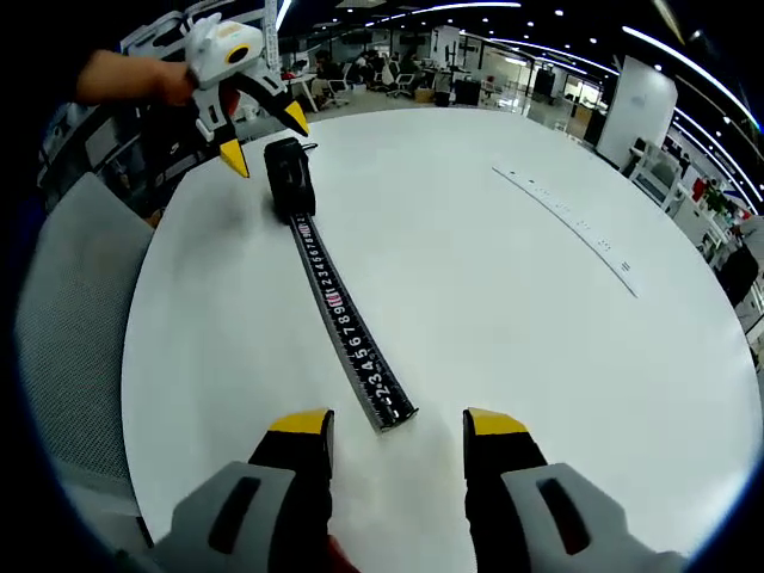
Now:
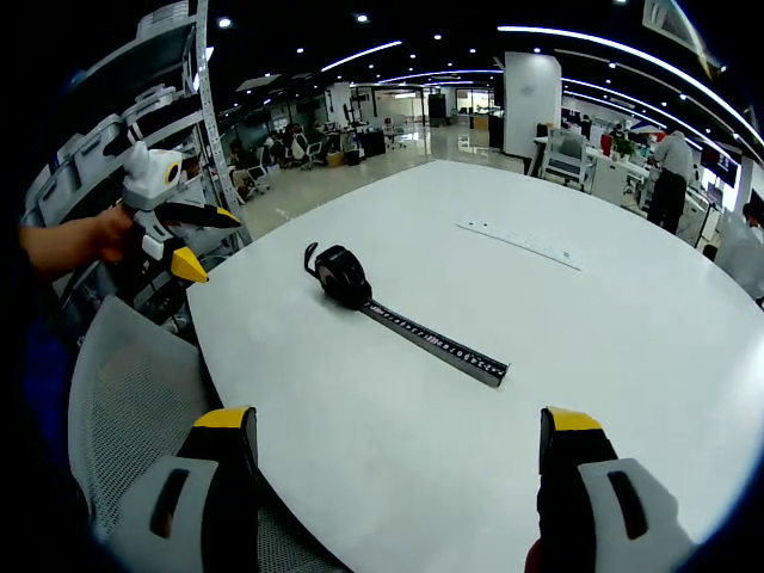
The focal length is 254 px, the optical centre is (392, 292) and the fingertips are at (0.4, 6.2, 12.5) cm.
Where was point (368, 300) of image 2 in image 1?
[305, 216]
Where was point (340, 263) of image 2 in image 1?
[285, 156]
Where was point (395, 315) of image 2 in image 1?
[319, 245]
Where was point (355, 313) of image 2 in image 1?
[284, 226]
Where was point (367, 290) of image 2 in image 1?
[307, 200]
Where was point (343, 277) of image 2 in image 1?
[286, 174]
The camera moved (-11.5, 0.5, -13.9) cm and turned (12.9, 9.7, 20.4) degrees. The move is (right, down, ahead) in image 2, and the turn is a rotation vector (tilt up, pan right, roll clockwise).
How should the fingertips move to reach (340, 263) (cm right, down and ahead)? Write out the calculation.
Match in image 1: (285, 156)
Lens distortion: too large to triangulate
Depth by eye ≈ 35.8 cm
Right of the camera ≈ -7.4 cm
Down from the camera ≈ -4.3 cm
Offset = (right, down, depth) - fingertips = (-7.4, -4.3, 35.8) - (0.4, 6.2, 12.5) = (-7.8, -10.5, 23.3) cm
Is that point where the fingertips would close? no
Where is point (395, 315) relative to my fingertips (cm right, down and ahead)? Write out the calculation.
Match in image 1: (319, 245)
Lens distortion: small
With the camera's turn undone = (319, 245) rotated by (-12.9, -9.7, -20.4) degrees = (268, 339)
Shift in x = 268 - 395 = -127 px
Pixels from centre = 268 - 392 = -124 px
Depth = (focal length × move right - pixels from centre × move ahead) / shift = (254 × (-11.5) - (-124) × (-13.9)) / (-127) = (-2921 - 1723.6) / (-127) = -4644.6 / (-127) = 36.6 cm
Right of the camera = (x - centre x) × depth / focal length = (395 - 392) × 36.6 / 254 = 0.4 cm
Down from the camera = (y - centre y) × depth / focal length = (315 - 292) × 36.6 / 254 = 3.3 cm
Offset = (right, down, depth) - fingertips = (0.4, 3.3, 36.6) - (0.4, 6.2, 12.5) = (0.0, -2.9, 24.1) cm
Is that point where the fingertips would close? no
